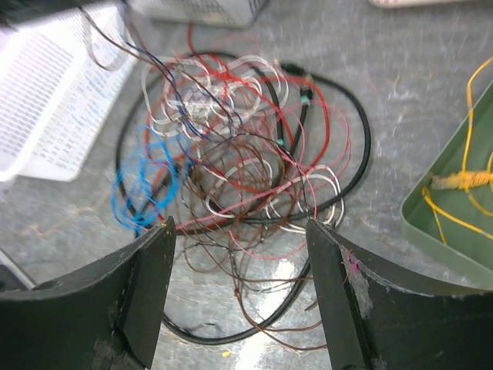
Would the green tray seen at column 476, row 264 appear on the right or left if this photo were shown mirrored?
left
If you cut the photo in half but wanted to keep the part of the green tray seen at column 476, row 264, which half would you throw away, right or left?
left
